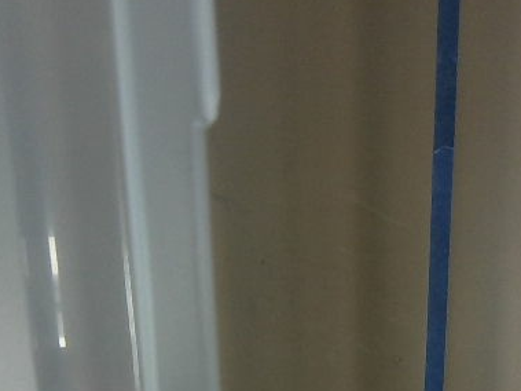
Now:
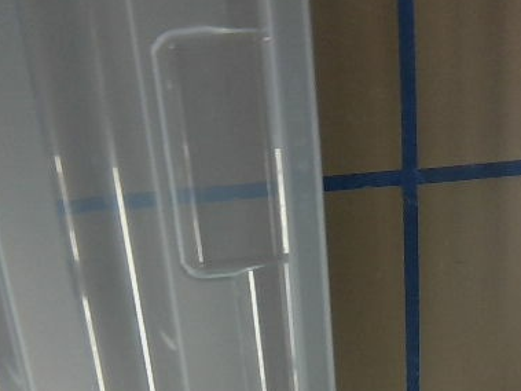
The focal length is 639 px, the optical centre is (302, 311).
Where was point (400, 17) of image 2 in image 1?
[434, 234]
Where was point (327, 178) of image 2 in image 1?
out of view
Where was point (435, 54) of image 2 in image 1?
[473, 279]
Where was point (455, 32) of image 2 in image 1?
[500, 255]
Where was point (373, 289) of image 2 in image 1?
out of view
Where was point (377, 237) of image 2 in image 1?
out of view
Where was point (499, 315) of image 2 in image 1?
out of view
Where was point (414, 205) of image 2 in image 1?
out of view
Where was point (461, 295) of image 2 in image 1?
out of view
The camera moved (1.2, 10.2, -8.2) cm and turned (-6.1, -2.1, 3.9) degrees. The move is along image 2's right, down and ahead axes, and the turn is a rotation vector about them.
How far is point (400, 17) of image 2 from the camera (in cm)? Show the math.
In image 1: (434, 234)
Lens distortion: small
With the camera's turn undone = (434, 234) rotated by (6.1, 2.1, -3.9) degrees = (453, 153)
Shift in y = 153 - 17 = 136 px
Pixels from centre = 153 - 311 = -158 px
Depth = (focal length * move down - pixels from centre * move ahead) / shift = (639 * 10.2 - (-158) * (-8.2)) / 136 = (6517.8 - 1295.6) / 136 = 5222.2 / 136 = 38.4 cm
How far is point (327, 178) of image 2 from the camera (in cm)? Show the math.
In image 1: out of view, so can't triangulate
Estimated depth ≈ 41.4 cm
